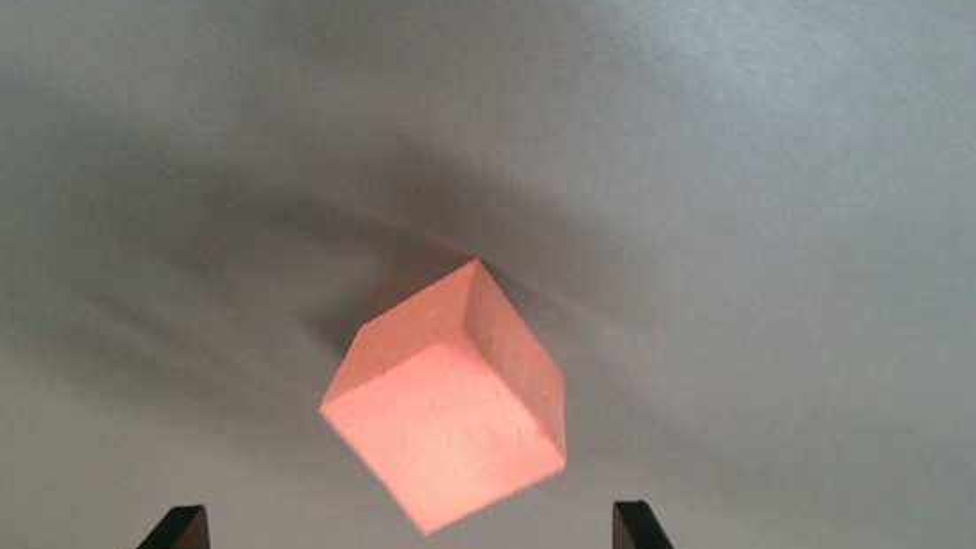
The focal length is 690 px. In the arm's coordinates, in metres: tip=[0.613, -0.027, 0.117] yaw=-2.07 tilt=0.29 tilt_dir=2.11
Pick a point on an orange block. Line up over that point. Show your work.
Orange block: pixel (443, 395)
Where the gripper would land: (444, 404)
Offset right in the image: about -0.001 m
Offset up in the image: about 0.003 m
Image right, in the arm's axes = (cos(yaw), sin(yaw)) = (cos(-2.07), sin(-2.07)) = (-0.479, -0.878)
Image up, in the arm's axes = (-sin(yaw), cos(yaw)) = (0.878, -0.479)
Move = offset right * image right + offset up * image up = -0.001 * (-0.479, -0.878) + 0.003 * (0.878, -0.479) = (0.003, -0.001) m
Target = tip + move = (0.613, -0.027) + (0.003, -0.001) = (0.616, -0.028) m
Length of the move = sqrt(0.003^2 + (-0.001)^2) = 0.003 m
Lined up to begin with (within 0.02 m)? 0.003 < 0.02, so yes
